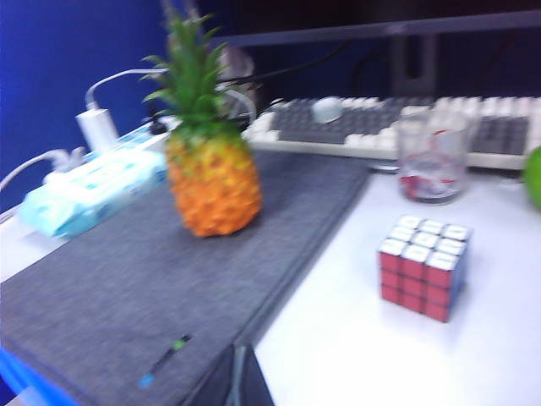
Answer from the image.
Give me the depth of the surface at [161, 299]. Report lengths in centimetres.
35.7
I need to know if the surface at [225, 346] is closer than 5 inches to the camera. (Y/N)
N
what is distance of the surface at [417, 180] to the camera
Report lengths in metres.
0.438
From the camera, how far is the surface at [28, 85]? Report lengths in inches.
25.0
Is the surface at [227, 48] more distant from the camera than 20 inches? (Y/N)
Y
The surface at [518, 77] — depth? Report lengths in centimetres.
54.4
